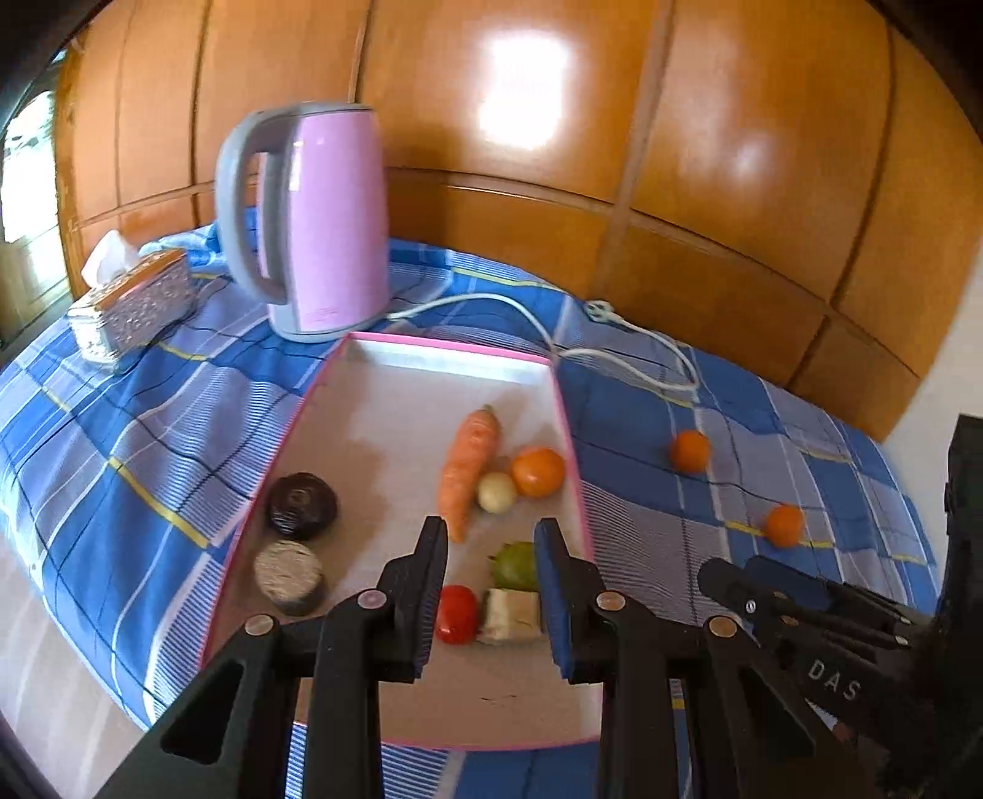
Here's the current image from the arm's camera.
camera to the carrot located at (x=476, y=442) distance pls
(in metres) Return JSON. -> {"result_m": 0.245}
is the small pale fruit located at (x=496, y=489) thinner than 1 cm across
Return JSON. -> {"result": false}
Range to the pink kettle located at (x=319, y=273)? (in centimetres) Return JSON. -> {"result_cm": 30.5}
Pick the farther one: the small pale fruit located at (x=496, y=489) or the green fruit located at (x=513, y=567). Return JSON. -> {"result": "small pale fruit"}
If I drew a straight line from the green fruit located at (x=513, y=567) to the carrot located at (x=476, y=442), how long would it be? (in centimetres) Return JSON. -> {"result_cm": 9.0}
